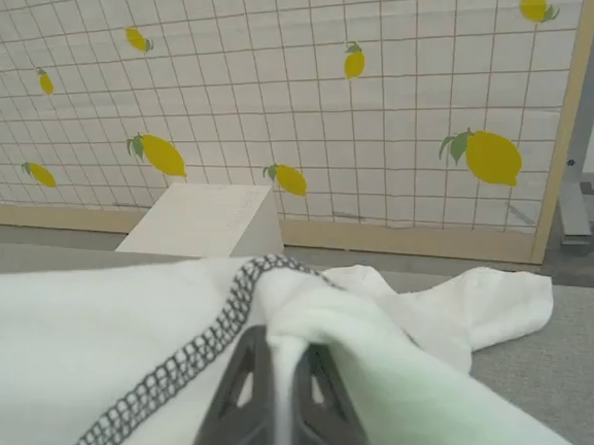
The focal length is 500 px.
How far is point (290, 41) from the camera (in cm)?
74.6
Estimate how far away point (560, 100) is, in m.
0.675
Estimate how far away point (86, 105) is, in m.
0.959
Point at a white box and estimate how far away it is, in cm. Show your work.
Location: (212, 220)
Edges: (141, 220), (278, 220)
Size in the image = 278 - 141 = 137 px
Real size ≈ 25.6 cm
Distance from the camera = focal length × real size / size in the image = 500 × 25.6 / 137 = 93.4 cm
